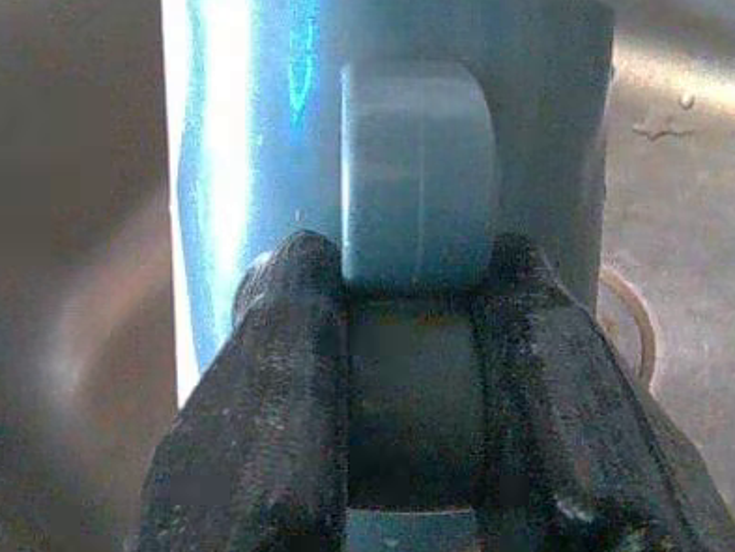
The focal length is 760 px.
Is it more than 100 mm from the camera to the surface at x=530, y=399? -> No.
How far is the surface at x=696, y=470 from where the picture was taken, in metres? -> Roughly 0.065 m from the viewpoint.
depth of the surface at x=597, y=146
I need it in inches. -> About 4.6 in from the camera.
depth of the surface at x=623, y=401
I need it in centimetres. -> Estimated at 6.7 cm.
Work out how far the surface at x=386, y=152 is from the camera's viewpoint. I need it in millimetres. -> The depth is 79 mm.
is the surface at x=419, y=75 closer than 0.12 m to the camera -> Yes.
